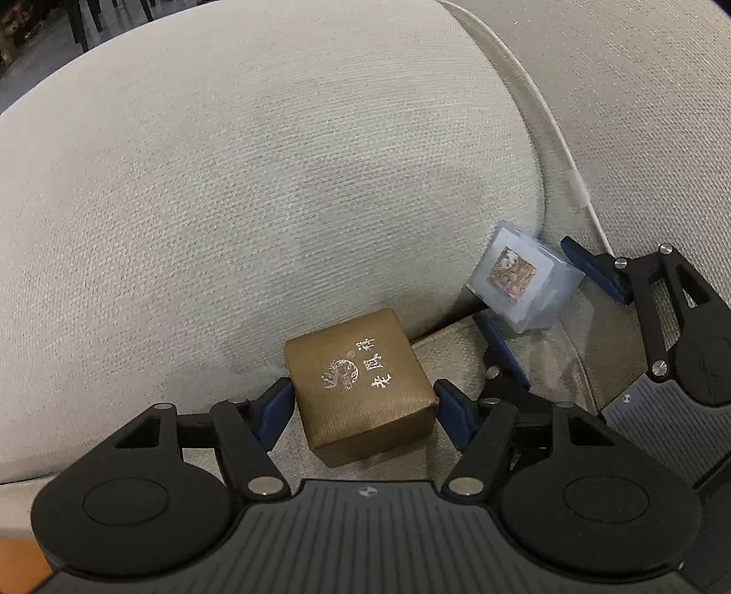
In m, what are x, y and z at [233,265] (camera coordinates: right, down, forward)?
(-0.066, -0.018, 0.154)

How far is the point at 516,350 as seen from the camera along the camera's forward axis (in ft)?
0.711

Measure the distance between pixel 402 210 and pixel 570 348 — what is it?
15.7cm

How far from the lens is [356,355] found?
0.461 feet

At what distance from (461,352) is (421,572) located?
0.182m

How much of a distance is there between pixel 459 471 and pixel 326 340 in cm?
9.1

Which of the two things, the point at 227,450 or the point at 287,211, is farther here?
the point at 287,211

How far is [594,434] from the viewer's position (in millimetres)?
72

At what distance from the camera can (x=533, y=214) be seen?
0.216 m

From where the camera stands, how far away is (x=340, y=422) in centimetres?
12.4

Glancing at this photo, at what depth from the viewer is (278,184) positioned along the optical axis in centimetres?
15.4

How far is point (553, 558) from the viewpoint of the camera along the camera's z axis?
37 millimetres

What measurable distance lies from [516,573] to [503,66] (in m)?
0.280

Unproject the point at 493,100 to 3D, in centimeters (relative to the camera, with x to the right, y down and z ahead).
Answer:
(8.2, -13.8, 19.3)

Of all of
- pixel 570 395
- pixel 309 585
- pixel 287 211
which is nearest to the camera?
pixel 309 585

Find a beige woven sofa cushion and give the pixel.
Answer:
(256, 183)

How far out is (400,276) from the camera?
0.638ft
